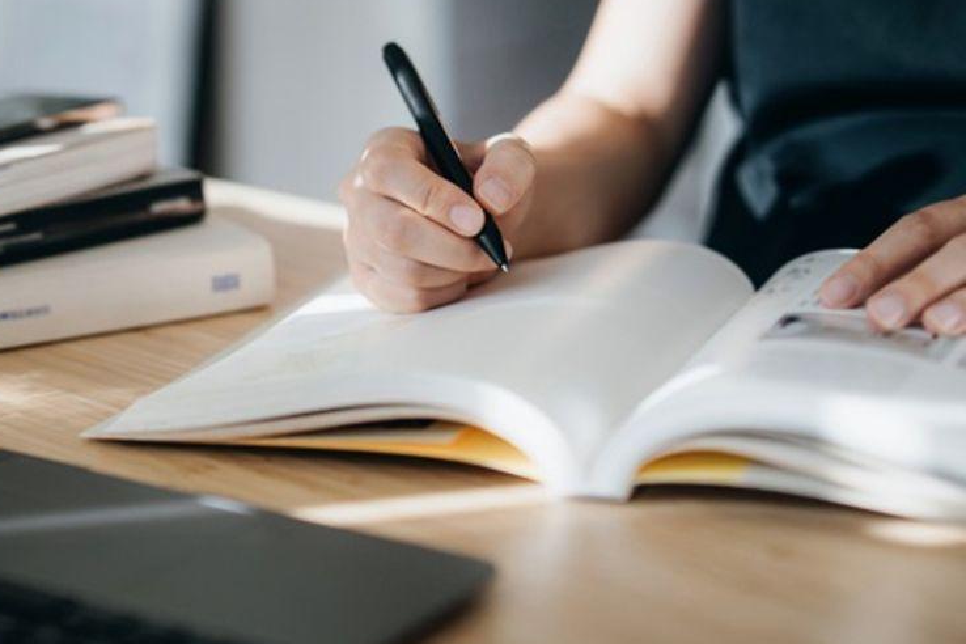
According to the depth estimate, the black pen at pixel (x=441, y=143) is 1.37 m from the camera.
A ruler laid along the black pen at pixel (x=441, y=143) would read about 0.13 m.
